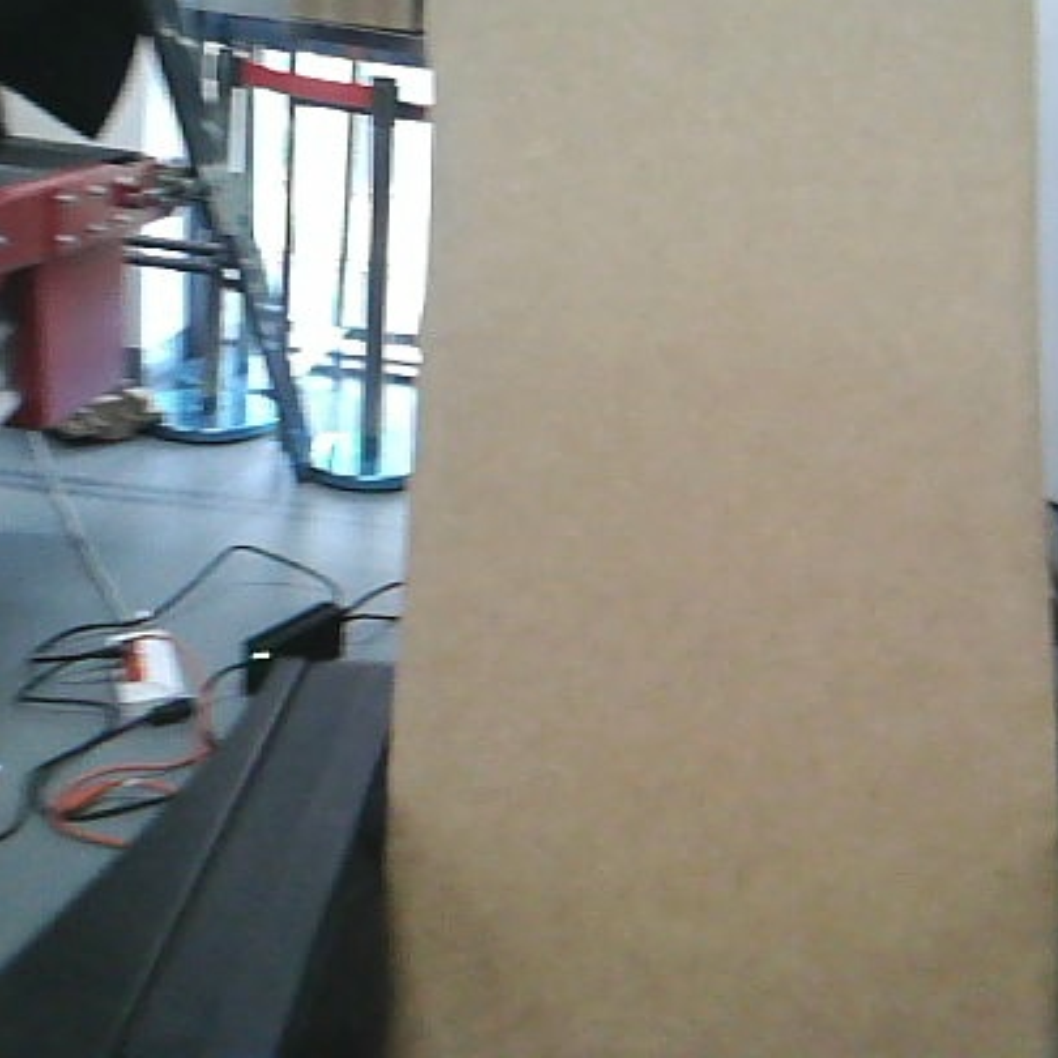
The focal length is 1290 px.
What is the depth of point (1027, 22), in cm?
9.7
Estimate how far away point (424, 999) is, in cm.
8.4
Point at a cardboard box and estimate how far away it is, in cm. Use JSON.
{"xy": [735, 325], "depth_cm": 9.2}
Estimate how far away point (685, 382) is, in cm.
9.1
